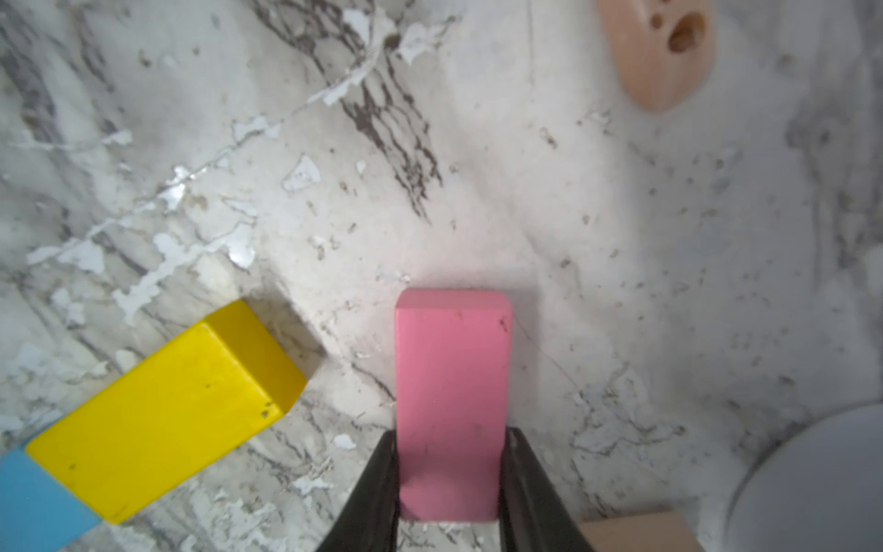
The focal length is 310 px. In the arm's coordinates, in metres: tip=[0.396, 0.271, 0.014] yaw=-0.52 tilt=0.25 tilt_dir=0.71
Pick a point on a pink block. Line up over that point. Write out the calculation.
Pink block: pixel (454, 382)
Spot straight below the gripper: (445, 450)
Error right in the image ≈ 0.001 m
Error up in the image ≈ 0.028 m
Image right, in the arm's axes = (cos(yaw), sin(yaw)) = (cos(-0.52), sin(-0.52)) = (0.868, -0.497)
Image up, in the arm's axes = (-sin(yaw), cos(yaw)) = (0.497, 0.868)
Move = error right × image right + error up × image up = 0.001 × (0.868, -0.497) + 0.028 × (0.497, 0.868) = (0.015, 0.024) m
Target = tip + move = (0.396, 0.271) + (0.015, 0.024) = (0.411, 0.295) m
Distance to move = √(0.015² + 0.024²) = 0.028 m
Lined up to begin with (within 0.02 m)? 0.028 ≥ 0.02, so no
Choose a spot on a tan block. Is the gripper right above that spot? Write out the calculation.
Tan block: pixel (635, 532)
Spot straight below the gripper: (445, 450)
Error right in the image ≈ 0.064 m
Error up in the image ≈ -0.033 m
Image right, in the arm's axes = (cos(yaw), sin(yaw)) = (cos(-0.52), sin(-0.52)) = (0.868, -0.497)
Image up, in the arm's axes = (-sin(yaw), cos(yaw)) = (0.497, 0.868)
Move = error right × image right + error up × image up = 0.064 × (0.868, -0.497) + (-0.033) × (0.497, 0.868) = (0.039, -0.060) m
Target = tip + move = (0.396, 0.271) + (0.039, -0.060) = (0.435, 0.211) m
Distance to move = √(0.039² + (-0.060)²) = 0.072 m
Lined up (within 0.02 m)? 0.072 ≥ 0.02, so no
